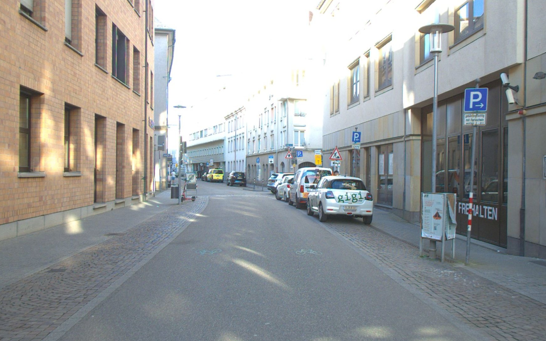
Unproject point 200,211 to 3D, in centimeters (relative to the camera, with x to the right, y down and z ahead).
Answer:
(-291, 158, 2040)

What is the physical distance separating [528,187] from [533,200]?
12.3 inches

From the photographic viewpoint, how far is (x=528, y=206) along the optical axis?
1089 cm

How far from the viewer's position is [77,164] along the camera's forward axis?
54.9 feet

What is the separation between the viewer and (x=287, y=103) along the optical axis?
152 feet

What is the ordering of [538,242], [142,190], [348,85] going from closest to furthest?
1. [538,242]
2. [142,190]
3. [348,85]

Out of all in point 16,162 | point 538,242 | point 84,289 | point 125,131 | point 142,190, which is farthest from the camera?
point 142,190

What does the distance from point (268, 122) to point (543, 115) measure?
4488 centimetres

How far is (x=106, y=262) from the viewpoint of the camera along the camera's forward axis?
914 centimetres

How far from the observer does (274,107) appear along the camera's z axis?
51.6 meters

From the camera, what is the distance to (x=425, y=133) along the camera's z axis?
18.9 m

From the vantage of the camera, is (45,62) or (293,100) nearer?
(45,62)

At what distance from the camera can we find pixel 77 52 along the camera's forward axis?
1602cm

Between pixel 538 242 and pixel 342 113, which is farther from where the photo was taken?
pixel 342 113

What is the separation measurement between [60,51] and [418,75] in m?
11.7

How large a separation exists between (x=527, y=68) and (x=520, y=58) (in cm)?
25

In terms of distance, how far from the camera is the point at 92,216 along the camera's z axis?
57.8 feet

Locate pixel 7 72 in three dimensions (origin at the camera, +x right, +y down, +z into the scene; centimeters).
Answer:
(-600, -212, 1152)

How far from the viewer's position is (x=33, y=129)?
13.7 m

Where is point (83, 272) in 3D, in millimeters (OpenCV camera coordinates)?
(-3060, 1580, 8236)

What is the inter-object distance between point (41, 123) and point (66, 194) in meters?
2.52

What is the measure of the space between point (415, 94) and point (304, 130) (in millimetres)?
28271

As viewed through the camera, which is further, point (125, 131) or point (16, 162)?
point (125, 131)
